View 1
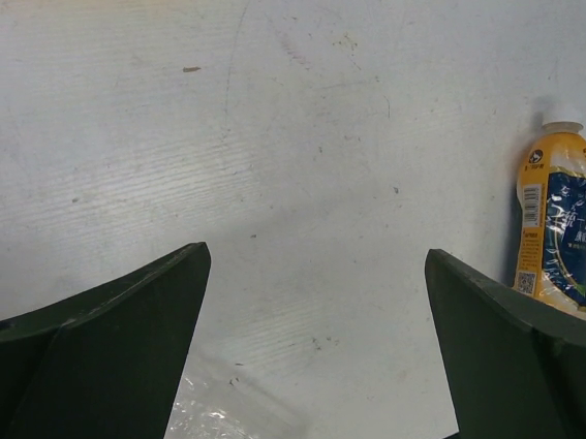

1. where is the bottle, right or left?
Right.
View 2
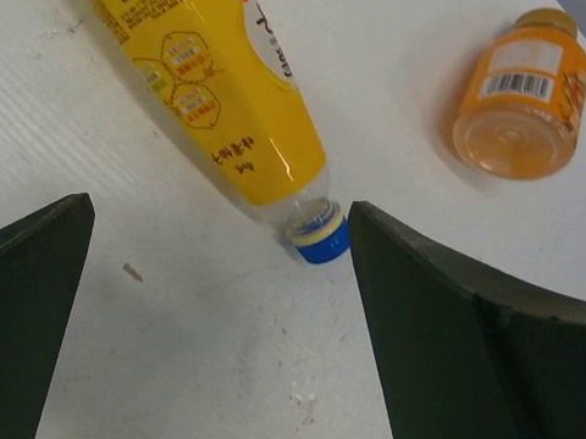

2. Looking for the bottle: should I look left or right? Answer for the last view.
Right.
